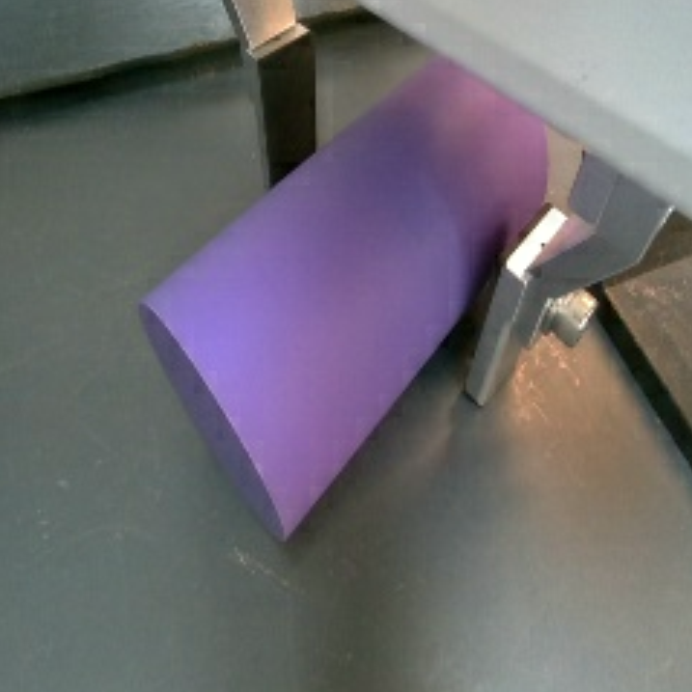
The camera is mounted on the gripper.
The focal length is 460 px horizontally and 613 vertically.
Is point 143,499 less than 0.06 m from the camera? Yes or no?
no
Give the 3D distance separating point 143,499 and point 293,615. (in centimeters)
4.6 cm
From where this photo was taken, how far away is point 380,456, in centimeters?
It's about 12.2 cm away.
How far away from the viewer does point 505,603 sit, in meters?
It's roughly 0.105 m from the lens.
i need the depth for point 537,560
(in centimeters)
It's roughly 10.9 cm from the lens.
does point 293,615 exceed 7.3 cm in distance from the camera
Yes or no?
yes
